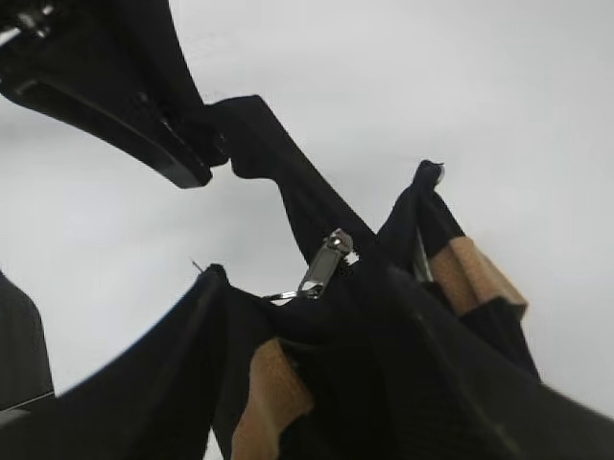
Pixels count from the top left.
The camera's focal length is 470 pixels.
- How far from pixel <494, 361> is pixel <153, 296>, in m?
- About 0.291 m, straight-line.
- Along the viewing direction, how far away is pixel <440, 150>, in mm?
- Roughly 388 mm from the viewpoint.
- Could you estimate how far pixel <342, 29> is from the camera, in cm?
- About 46.0 cm.
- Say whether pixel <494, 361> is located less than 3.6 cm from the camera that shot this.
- Nope.
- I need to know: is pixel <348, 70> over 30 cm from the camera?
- Yep.
